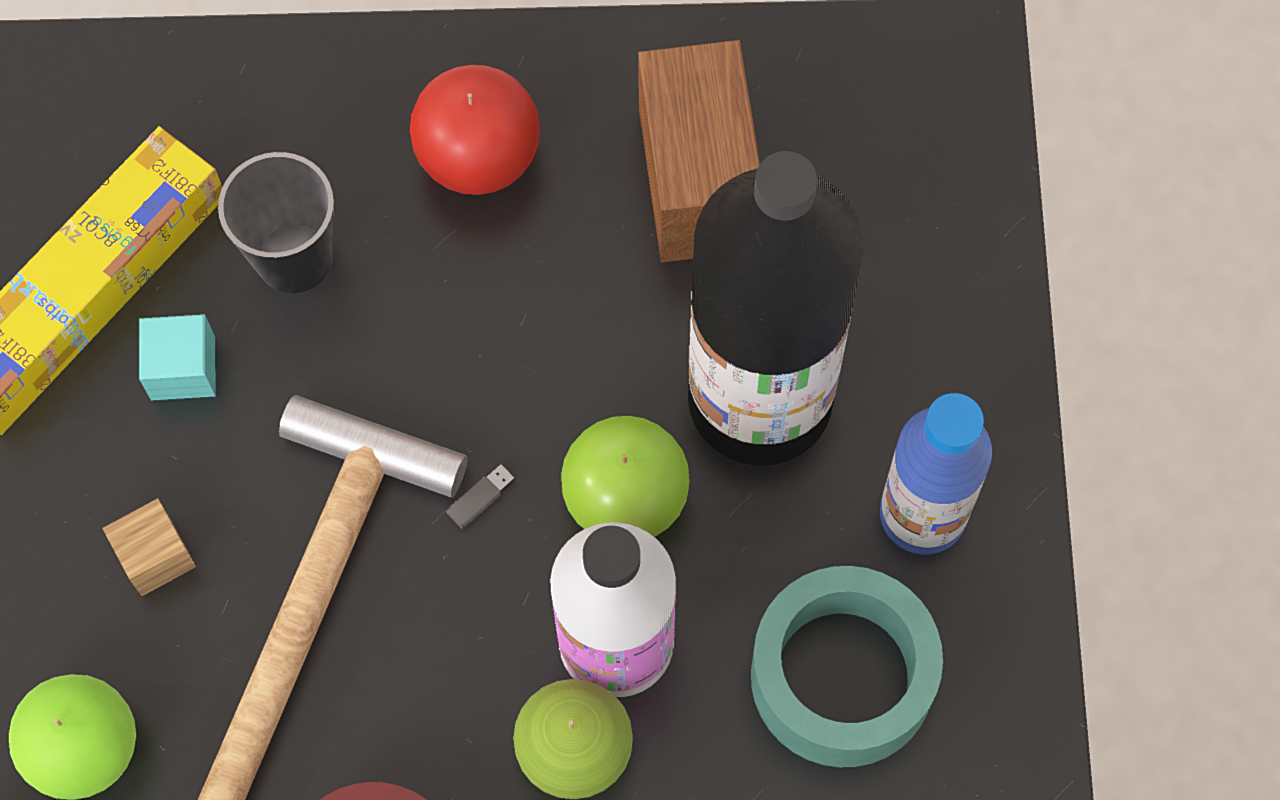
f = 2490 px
Tell me how far into the scene the cup at pixel <280, 219> sits, measured from the camera.
(1) 0.65 m
(2) 1.53 m
(3) 1.00 m
Answer: 2
Guess how far the hammer at pixel <320, 567> is from the lens.
(1) 2.44 m
(2) 1.44 m
Answer: 2
Is it the surface at <470, 2> or the bottle at pixel <614, 607> that's farther from the camera?
(1) the bottle at pixel <614, 607>
(2) the surface at <470, 2>
Answer: 2
is the surface at <769, 659> nearer to camera compared to the surface at <1069, 464>
(1) Yes
(2) No
Answer: 1
